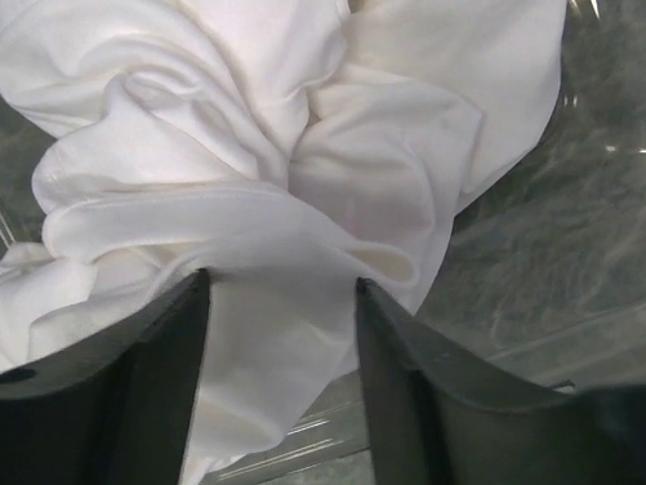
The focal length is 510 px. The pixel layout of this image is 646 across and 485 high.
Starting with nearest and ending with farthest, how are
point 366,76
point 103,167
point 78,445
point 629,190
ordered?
point 78,445, point 103,167, point 366,76, point 629,190

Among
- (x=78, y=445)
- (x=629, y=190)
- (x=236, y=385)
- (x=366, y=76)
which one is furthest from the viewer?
(x=629, y=190)

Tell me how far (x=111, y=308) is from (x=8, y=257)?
0.144 m

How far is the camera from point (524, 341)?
268 mm

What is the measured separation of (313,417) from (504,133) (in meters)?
0.182

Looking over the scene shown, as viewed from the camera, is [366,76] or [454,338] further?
[454,338]

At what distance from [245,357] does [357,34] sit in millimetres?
132

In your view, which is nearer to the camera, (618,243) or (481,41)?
(481,41)

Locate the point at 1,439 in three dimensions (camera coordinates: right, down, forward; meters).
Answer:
(-0.032, 0.020, 0.049)

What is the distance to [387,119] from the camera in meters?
0.210

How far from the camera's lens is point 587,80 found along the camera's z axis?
0.776ft

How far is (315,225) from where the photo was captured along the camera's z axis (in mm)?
152

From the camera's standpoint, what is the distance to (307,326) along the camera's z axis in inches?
6.42

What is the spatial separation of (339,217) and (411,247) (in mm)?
33

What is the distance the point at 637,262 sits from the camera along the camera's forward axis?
253 millimetres

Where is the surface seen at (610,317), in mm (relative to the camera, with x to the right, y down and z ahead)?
(145, 38, 261)

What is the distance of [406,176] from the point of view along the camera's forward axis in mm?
214

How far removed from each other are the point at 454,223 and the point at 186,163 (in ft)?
0.462

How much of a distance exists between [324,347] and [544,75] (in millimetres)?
142

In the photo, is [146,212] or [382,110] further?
[382,110]

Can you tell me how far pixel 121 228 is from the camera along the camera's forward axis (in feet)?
0.553

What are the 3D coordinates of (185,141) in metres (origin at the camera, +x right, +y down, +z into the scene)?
(-0.049, -0.036, 0.177)

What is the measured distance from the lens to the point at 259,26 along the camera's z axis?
0.637 feet
